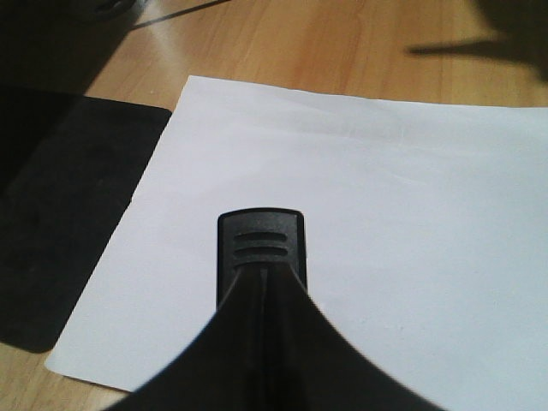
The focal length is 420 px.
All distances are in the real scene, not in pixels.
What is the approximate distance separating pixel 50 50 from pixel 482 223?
40.0 cm

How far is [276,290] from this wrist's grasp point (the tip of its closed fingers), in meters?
0.024

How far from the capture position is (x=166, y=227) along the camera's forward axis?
262mm

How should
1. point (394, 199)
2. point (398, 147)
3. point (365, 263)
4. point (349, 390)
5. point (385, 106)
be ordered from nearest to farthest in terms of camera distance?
point (349, 390)
point (365, 263)
point (394, 199)
point (398, 147)
point (385, 106)

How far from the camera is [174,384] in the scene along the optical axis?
0.063 meters

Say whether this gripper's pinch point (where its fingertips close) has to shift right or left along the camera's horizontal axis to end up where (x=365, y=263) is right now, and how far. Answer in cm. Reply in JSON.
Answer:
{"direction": "right", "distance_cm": 5.4}

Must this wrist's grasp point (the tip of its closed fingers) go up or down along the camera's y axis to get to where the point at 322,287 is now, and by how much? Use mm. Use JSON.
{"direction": "down", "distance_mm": 22}

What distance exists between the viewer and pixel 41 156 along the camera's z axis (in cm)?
31.3

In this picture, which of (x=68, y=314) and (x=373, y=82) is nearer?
(x=68, y=314)

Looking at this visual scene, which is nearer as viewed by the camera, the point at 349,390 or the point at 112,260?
the point at 349,390

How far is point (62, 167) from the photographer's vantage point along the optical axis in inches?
11.92

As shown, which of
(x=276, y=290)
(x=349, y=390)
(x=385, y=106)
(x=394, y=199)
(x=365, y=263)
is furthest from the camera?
(x=385, y=106)

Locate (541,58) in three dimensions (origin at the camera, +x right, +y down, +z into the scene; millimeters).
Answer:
(197, -93, 301)

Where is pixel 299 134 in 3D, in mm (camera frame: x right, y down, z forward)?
(24, -38, 292)

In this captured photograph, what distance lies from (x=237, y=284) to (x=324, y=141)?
19.8cm

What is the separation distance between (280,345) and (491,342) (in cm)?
16.4

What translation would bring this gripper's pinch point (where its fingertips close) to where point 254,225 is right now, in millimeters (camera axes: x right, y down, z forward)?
(-4, -17, 31)

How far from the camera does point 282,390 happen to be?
63 millimetres

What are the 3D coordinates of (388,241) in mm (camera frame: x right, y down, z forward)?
(69, 29, 234)

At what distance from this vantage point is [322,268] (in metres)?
0.231

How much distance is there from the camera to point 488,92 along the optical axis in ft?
0.953

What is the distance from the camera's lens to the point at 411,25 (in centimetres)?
34.0

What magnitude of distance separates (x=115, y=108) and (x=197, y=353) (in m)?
0.292

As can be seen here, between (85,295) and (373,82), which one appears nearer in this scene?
(85,295)

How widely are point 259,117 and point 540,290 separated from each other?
199mm

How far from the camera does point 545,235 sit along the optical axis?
0.224 metres

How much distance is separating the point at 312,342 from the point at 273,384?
0.036 ft
